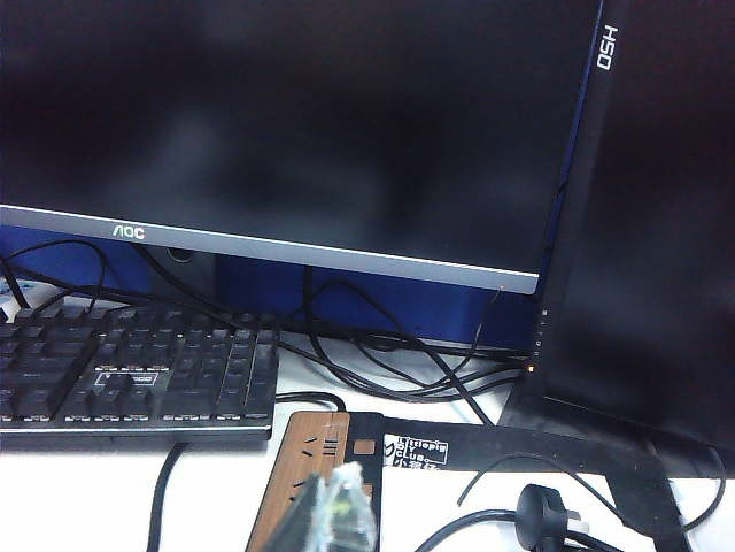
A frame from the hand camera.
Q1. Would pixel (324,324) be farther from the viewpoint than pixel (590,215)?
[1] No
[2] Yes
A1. [2] Yes

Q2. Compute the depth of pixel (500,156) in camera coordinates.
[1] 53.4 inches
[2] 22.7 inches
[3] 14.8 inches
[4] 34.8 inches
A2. [3] 14.8 inches

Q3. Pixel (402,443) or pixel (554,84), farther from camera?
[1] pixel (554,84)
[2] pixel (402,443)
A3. [2] pixel (402,443)

